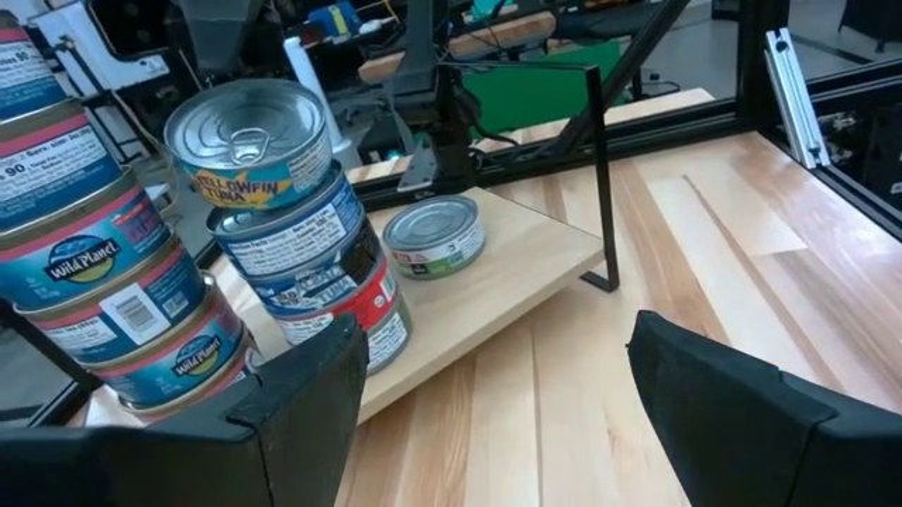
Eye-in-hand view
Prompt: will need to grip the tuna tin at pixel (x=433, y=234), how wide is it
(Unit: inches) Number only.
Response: 3.0

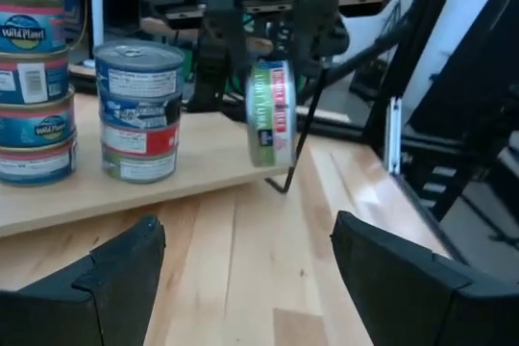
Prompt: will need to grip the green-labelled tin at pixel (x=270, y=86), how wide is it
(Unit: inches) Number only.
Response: 1.4

